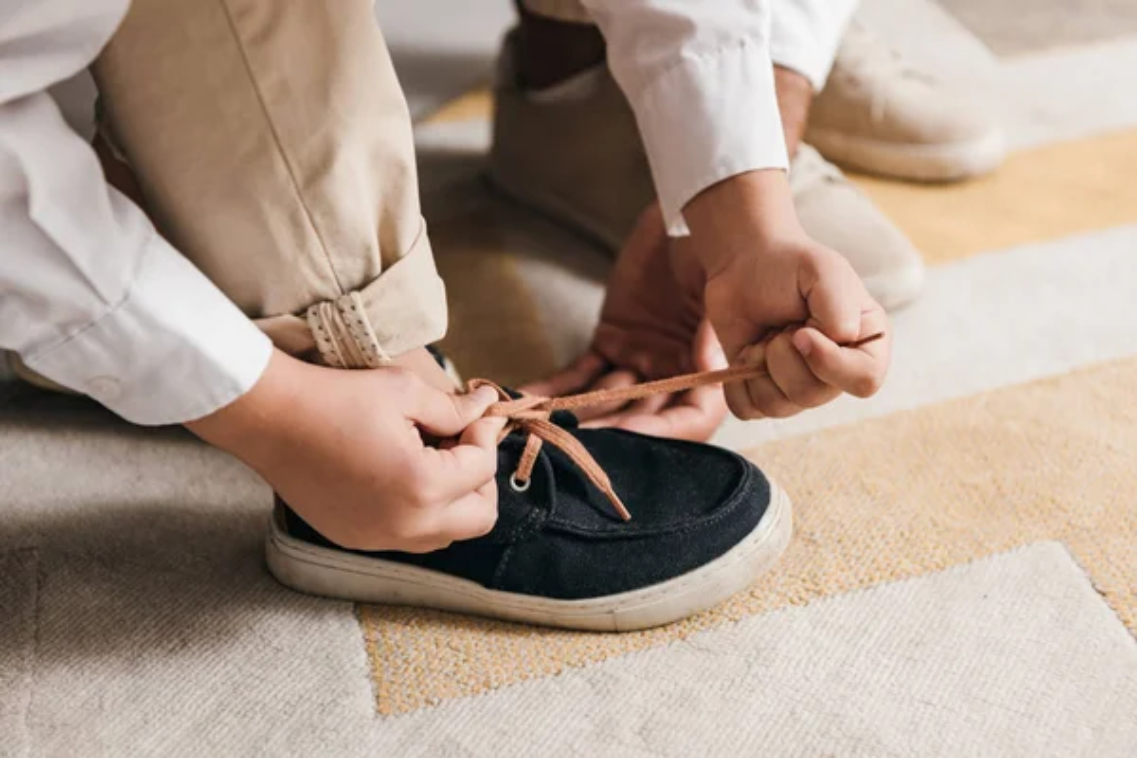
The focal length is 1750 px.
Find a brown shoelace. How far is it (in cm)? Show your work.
Location: (569, 446)
Edge pixels: (501, 434), (880, 336)
Size in pixels = √((880 − 501)² + (434 − 336)²) = 391 px
True size ≈ 15.8 cm
Distance from the camera = focal length × true size / size in pixels = 1750 × 15.8 / 391 = 70.7 cm
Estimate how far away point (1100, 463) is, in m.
0.776
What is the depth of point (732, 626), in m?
0.712
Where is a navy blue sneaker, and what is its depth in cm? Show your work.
Location: (575, 541)
Edge pixels: (275, 575), (787, 514)
Size in pixels = √((787 − 275)² + (575 − 514)²) = 516 px
True size ≈ 20.9 cm
Distance from the camera = focal length × true size / size in pixels = 1750 × 20.9 / 516 = 70.9 cm
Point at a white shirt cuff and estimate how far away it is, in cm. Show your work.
Location: (162, 347)
Edge pixels: (29, 366), (260, 332)
Size in pixels = √((260 − 29)² + (366 − 332)²) = 233 px
True size ≈ 8.2 cm
Distance from the camera = focal length × true size / size in pixels = 1750 × 8.2 / 233 = 61.6 cm
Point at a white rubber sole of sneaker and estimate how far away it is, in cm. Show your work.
Location: (531, 609)
Edge pixels: (281, 582), (774, 563)
Size in pixels = √((774 − 281)² + (582 − 563)²) = 493 px
True size ≈ 20.1 cm
Distance from the camera = focal length × true size / size in pixels = 1750 × 20.1 / 493 = 71.3 cm
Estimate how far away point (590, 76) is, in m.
0.925
